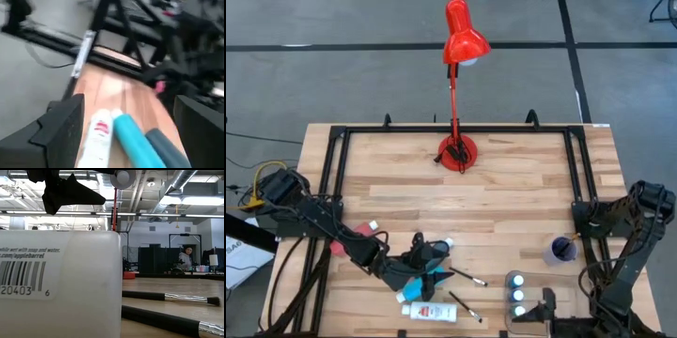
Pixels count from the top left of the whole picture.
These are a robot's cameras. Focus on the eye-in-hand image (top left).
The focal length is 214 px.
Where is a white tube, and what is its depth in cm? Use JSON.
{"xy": [96, 141], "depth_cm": 36.5}
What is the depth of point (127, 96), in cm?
61.4
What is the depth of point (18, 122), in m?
1.431
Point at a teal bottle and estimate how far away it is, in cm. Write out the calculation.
Position in the image: (133, 138)
Opposite edges: (127, 155), (149, 142)
Apparent span = sqrt((149 - 127)^2 + (155 - 142)^2) = 26 px
Actual span ≈ 4.9 cm
Depth = focal length * actual span / apparent span = 214 * 4.9 / 26 = 40.3 cm
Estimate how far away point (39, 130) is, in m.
0.067
